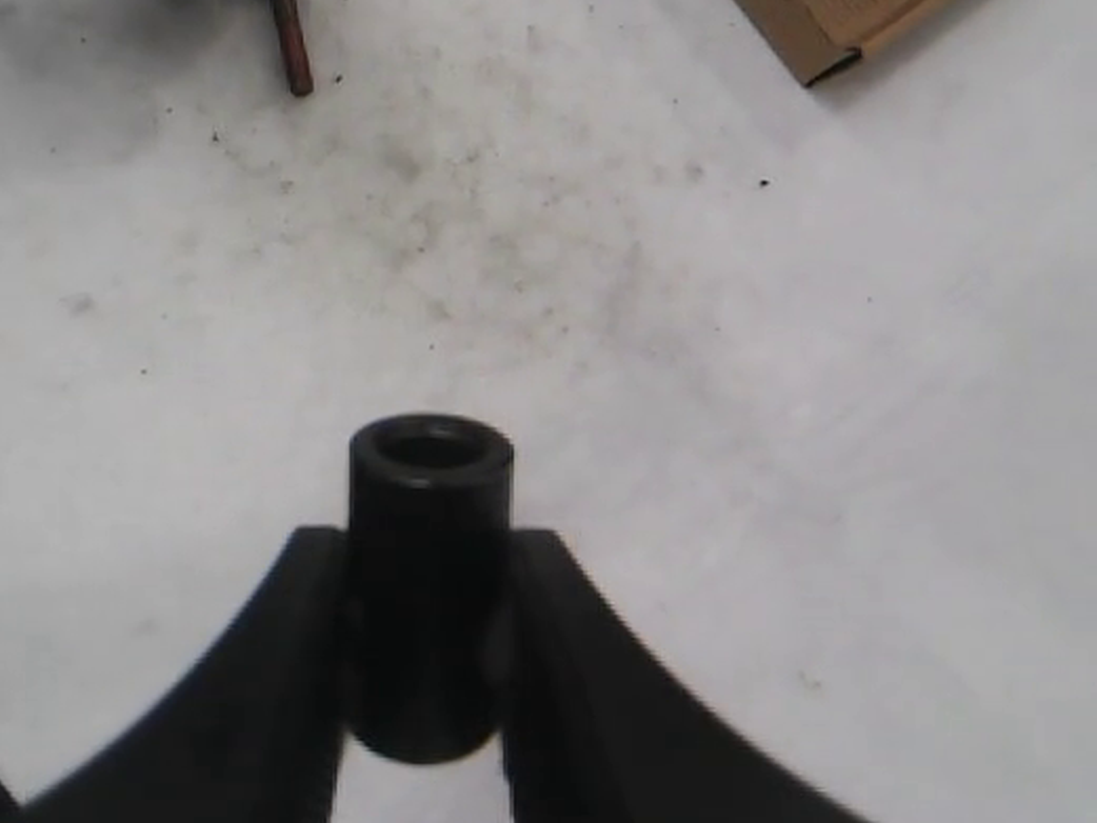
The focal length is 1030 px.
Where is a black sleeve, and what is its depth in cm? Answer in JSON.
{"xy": [430, 636], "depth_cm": 10.8}
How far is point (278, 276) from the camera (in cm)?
40.5
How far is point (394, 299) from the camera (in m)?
0.410
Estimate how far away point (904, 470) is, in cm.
43.0
